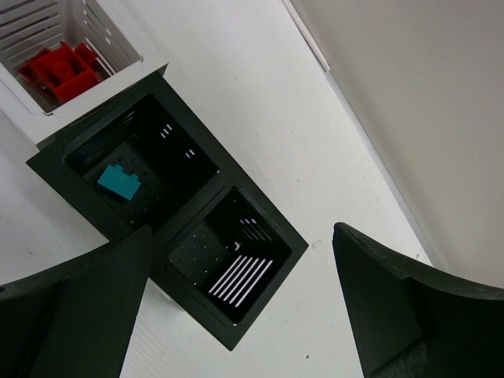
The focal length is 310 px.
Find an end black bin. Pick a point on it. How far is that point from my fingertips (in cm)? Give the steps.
Where the fingertips would meet: pixel (242, 231), depth ≈ 14.9 cm
End black bin: pixel (228, 248), depth ≈ 35.1 cm
Forward = object depth - fingertip depth = 35.1 - 14.9 = 20.2 cm
Right of the fingertips ≈ -2.3 cm
Down from the fingertips ≈ 4.5 cm
Distance = sqrt(forward^2 + right^2 + down^2) = sqrt(20.2^2 + (-2.3)^2 + 4.5^2) = 20.8 cm
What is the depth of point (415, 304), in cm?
7.3
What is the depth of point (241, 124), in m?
0.402
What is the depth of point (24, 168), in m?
0.290
